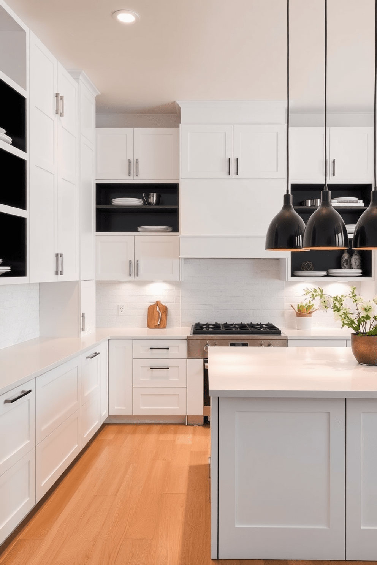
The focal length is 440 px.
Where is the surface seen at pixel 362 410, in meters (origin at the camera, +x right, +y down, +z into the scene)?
(0.80, 0.59, 2.01)

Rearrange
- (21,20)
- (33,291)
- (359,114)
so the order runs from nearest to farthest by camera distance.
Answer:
1. (21,20)
2. (33,291)
3. (359,114)

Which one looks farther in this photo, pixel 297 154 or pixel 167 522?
pixel 297 154

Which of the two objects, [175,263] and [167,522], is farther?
[175,263]

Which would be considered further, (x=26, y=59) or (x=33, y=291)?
(x=33, y=291)

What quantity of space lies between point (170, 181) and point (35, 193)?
171 cm

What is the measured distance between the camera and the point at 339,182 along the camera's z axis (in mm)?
4137

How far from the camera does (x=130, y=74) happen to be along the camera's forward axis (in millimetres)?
3535

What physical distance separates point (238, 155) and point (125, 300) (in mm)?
1828

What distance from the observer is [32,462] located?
238 centimetres

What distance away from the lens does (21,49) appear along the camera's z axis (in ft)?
8.61

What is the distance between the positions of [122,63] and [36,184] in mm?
1281

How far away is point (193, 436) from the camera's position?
148 inches

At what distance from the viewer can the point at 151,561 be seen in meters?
2.09

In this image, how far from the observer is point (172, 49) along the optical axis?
10.3 feet

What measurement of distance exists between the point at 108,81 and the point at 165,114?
2.94 feet

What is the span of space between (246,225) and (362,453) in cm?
250

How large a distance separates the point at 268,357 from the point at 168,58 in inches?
90.5

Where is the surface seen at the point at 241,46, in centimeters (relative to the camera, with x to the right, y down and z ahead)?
(37, -166, 306)

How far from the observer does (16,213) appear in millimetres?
2516

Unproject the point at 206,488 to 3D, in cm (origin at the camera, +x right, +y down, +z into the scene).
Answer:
(12, 134, 284)

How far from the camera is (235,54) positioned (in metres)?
3.18

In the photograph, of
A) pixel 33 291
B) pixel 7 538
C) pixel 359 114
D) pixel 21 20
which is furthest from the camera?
pixel 359 114
